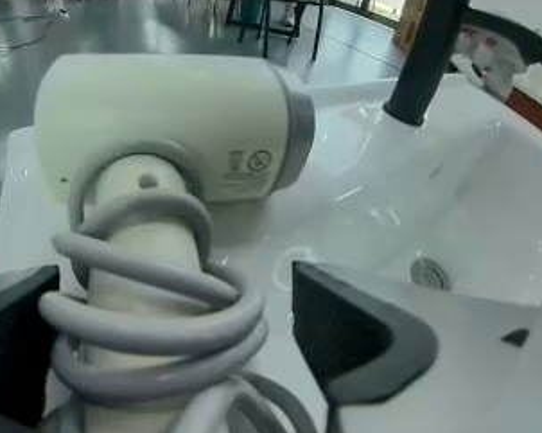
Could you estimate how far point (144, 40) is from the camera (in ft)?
4.60

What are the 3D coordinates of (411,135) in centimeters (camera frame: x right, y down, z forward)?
(14.0, -7.0, 25.9)

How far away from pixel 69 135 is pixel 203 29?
2236 mm

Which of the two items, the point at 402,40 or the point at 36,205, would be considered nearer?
the point at 36,205

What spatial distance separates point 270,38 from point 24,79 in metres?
1.84

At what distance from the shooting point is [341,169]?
0.666 feet

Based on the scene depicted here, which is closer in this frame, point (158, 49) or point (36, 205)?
point (36, 205)

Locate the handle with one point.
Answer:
[149,299]

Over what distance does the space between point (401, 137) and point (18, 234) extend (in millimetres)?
298

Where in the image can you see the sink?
(490,191)

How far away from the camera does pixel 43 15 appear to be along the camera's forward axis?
143.3 centimetres

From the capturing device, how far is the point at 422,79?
239mm

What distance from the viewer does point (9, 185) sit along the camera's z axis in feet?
0.34

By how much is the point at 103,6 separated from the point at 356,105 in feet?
10.23

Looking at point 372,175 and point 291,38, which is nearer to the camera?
point 372,175

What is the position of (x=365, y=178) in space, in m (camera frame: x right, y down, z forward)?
(0.069, -0.025, 0.204)

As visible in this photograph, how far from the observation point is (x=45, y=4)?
1.65 m

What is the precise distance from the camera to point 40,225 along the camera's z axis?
0.10m

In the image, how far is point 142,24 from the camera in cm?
163.1
